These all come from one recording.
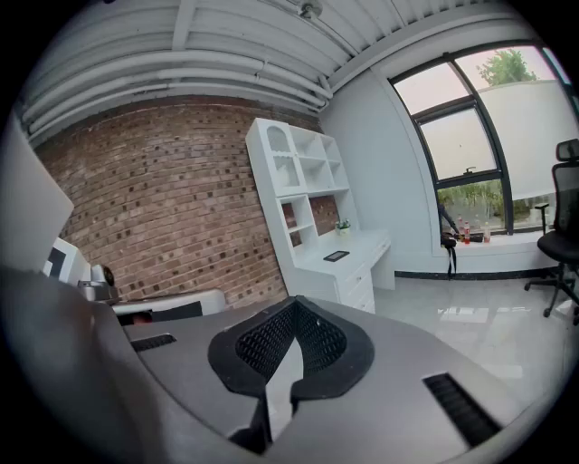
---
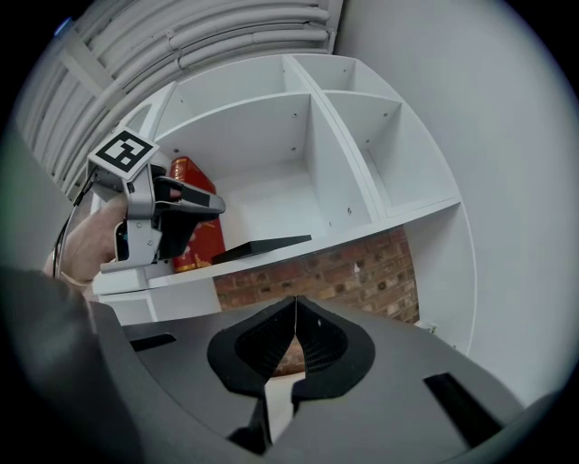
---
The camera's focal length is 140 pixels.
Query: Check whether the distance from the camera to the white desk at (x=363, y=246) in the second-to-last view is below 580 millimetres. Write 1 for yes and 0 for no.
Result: 0
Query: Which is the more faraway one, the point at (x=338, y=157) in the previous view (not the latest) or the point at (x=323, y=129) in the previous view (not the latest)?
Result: The point at (x=323, y=129) in the previous view (not the latest) is the more distant one.
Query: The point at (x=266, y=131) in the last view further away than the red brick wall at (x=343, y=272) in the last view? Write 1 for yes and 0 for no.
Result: 0
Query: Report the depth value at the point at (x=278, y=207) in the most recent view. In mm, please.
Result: That's 435 millimetres.
